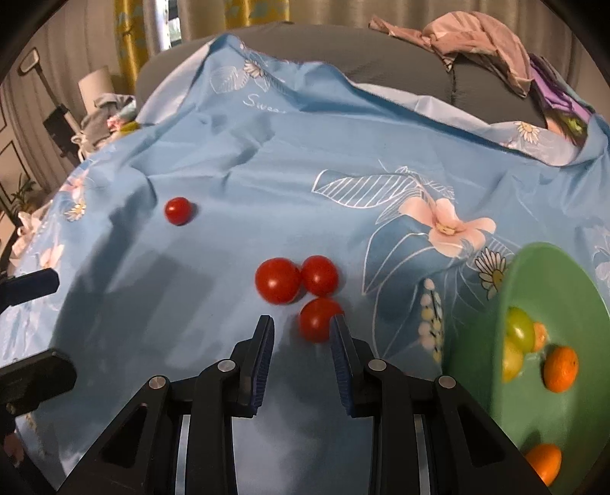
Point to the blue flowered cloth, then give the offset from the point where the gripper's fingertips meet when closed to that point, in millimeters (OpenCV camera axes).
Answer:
(267, 160), offset (-41, -147, 109)

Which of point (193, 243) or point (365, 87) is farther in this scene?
point (365, 87)

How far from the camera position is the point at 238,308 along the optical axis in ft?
0.526

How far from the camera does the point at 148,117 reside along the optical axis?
40.3 cm

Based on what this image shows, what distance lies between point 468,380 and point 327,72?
1.495 ft

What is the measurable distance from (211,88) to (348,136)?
0.293 m

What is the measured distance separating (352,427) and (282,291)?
97 millimetres

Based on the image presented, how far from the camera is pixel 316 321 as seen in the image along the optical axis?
0.442 ft

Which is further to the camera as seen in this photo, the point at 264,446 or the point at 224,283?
the point at 224,283

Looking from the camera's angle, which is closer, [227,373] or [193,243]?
[227,373]

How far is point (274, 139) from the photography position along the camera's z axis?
294mm

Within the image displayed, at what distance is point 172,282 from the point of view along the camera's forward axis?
17.2cm

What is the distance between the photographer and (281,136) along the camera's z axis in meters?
0.301

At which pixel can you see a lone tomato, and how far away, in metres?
(178, 210), 0.198 metres

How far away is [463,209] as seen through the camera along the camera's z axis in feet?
0.697

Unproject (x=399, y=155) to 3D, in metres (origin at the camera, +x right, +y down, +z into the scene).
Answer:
(0.131, -0.145, 0.278)

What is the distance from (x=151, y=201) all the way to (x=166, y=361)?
0.177 m

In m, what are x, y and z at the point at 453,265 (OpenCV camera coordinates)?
(0.102, 0.003, 0.138)

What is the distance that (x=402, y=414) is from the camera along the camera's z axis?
5.3 centimetres

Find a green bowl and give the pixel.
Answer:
(572,297)
